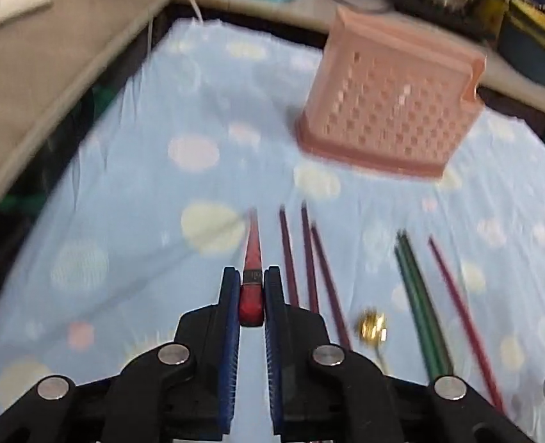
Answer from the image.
### Estimate the true distance between pixel (367, 252) and pixel (91, 333). Roughly is fine. Answer in a sentence.
The real-world distance between pixel (367, 252) and pixel (91, 333) is approximately 23 centimetres.

### From this vantage point, how far off is pixel (214, 368)? Roughly is fine. Answer in a sentence.
Measured from the camera, pixel (214, 368) is 8 centimetres away.

### How far does pixel (446, 116) sit from pixel (317, 287)? Roughly is fine. Answer in a sentence.
The direct distance between pixel (317, 287) and pixel (446, 116) works out to 22 centimetres.

### Judging from the image, how far is pixel (540, 277) from pixel (214, 368)? Roughly is fine. Answer in a sentence.
The real-world distance between pixel (540, 277) and pixel (214, 368) is approximately 44 centimetres.

